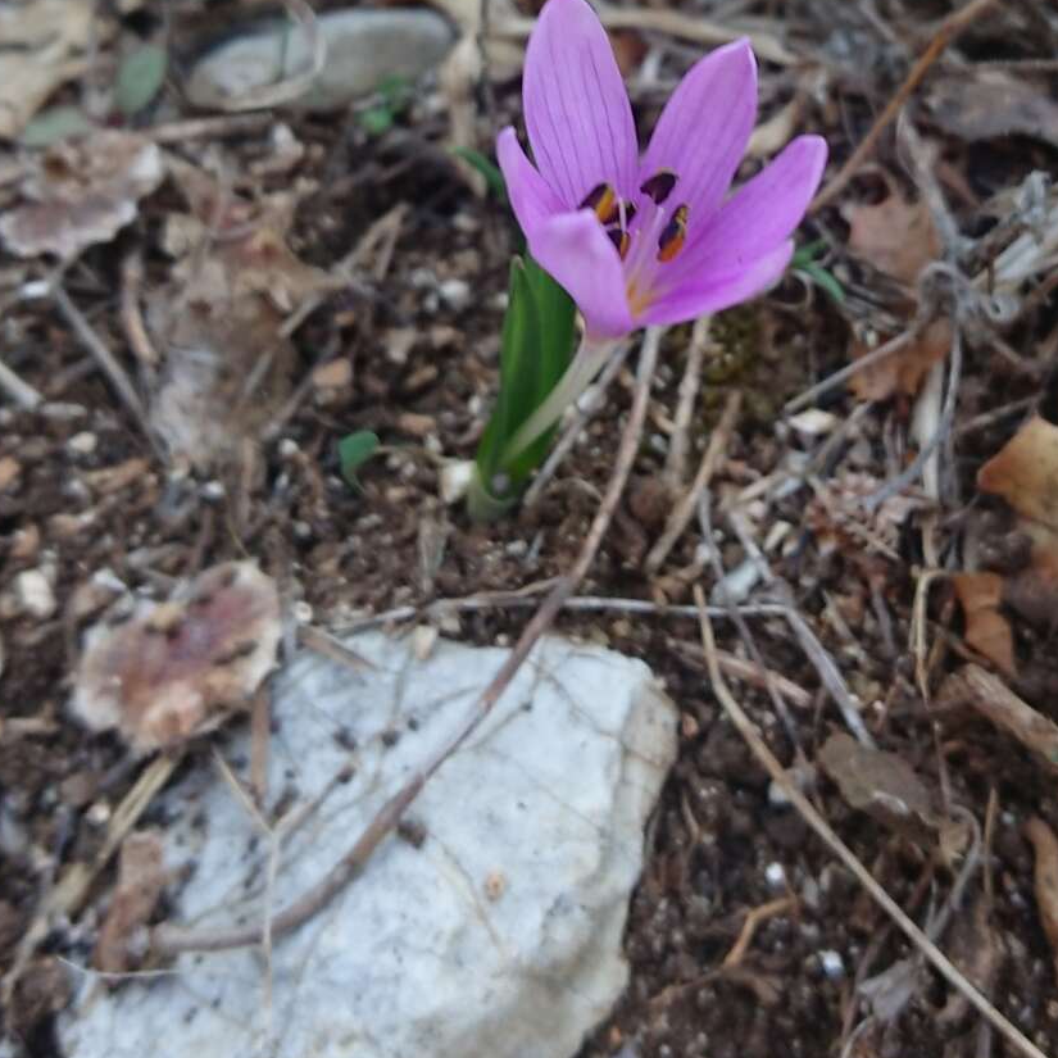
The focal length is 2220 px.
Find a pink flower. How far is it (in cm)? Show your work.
Location: (650, 193)
Edges: (523, 64), (771, 287)
Size in pixels = √((771 - 523)² + (287 - 64)²) = 334 px
Real size ≈ 4.1 cm
Depth = focal length × real size / size in pixels = 2220 × 4.1 / 334 = 27.3 cm
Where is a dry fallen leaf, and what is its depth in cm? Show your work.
Location: (225, 330)
Edges: (200, 468), (248, 203)
Size in pixels = √((248 - 200)² + (468 - 203)²) = 269 px
Real size ≈ 4.0 cm
Depth = focal length × real size / size in pixels = 2220 × 4.0 / 269 = 33.0 cm
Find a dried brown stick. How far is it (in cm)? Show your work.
Location: (453, 744)
Edges: (153, 965), (658, 340)
Size in pixels = √((658 - 153)² + (965 - 340)²) = 804 px
Real size ≈ 10.1 cm
Depth = focal length × real size / size in pixels = 2220 × 10.1 / 804 = 27.9 cm
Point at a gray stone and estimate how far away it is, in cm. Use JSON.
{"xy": [390, 941], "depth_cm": 27.7}
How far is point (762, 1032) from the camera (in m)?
0.284
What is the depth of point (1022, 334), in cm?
32.1
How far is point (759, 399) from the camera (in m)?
0.323
